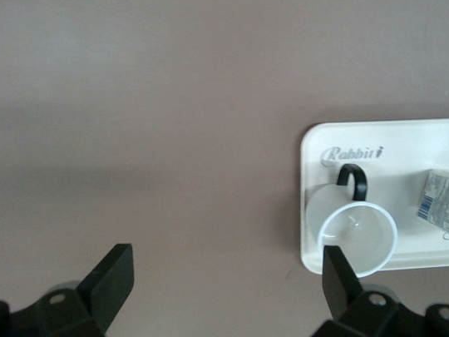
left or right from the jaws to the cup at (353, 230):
right
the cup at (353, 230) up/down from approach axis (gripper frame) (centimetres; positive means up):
-9.3
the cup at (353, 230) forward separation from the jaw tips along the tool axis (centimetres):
29.2
